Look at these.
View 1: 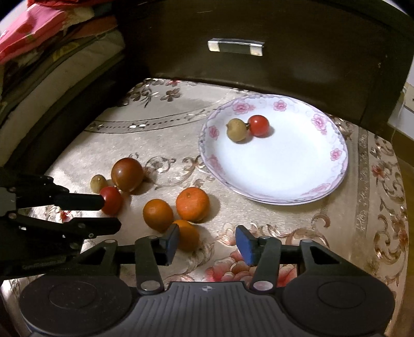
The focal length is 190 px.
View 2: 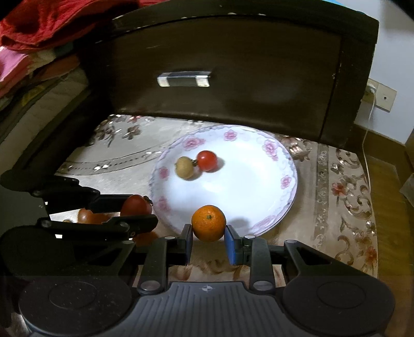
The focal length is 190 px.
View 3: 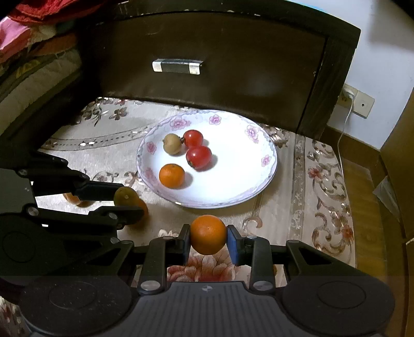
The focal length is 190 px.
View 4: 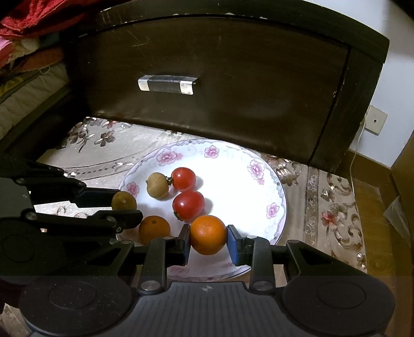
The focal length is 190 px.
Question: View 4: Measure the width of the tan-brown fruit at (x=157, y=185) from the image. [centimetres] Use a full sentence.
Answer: Width-wise, the tan-brown fruit at (x=157, y=185) comes in at 2.5 cm.

